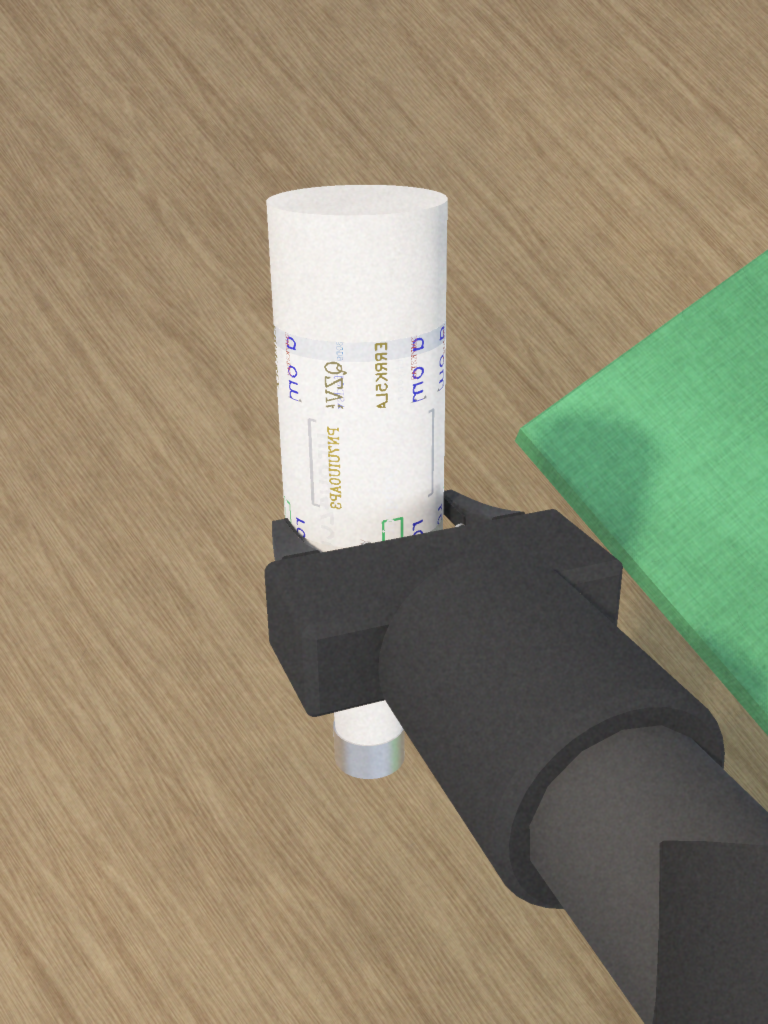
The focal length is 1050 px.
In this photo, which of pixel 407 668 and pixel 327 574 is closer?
pixel 407 668

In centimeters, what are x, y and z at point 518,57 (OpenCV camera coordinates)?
(26.0, -88.0, 203.6)

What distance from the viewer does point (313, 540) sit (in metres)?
0.377

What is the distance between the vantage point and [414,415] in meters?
0.357

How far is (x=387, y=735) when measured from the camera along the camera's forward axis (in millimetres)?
430

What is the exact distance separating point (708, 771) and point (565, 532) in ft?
0.421

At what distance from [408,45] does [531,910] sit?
5.163ft

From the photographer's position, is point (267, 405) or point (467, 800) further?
point (267, 405)

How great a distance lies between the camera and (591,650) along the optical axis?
25.5cm

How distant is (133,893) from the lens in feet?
4.997

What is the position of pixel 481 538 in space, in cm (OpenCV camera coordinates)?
(3.2, 0.9, 34.3)

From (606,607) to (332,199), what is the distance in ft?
0.526

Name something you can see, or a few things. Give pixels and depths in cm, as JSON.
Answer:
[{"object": "bottle", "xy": [361, 387], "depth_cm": 34.6}]

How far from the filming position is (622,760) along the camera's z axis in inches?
9.13

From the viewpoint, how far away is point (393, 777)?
159.3 centimetres

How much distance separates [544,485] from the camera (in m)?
1.756

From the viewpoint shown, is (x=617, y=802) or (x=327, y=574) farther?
(x=327, y=574)

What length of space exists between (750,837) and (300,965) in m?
1.432
